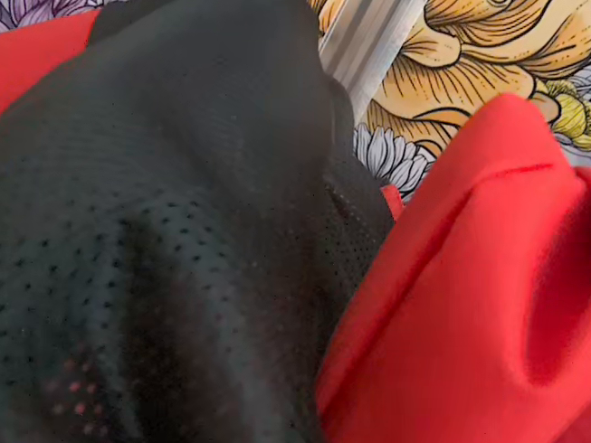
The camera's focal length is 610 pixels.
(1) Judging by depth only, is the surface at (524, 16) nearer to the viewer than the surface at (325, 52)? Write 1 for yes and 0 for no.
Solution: 1
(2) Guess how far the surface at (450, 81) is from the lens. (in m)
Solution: 0.444
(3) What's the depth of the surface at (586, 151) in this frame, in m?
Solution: 0.381
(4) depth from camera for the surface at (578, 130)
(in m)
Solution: 0.384
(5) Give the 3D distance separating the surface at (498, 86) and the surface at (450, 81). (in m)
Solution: 0.039
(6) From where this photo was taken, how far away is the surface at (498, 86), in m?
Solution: 0.419
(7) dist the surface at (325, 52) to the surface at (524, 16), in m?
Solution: 0.151
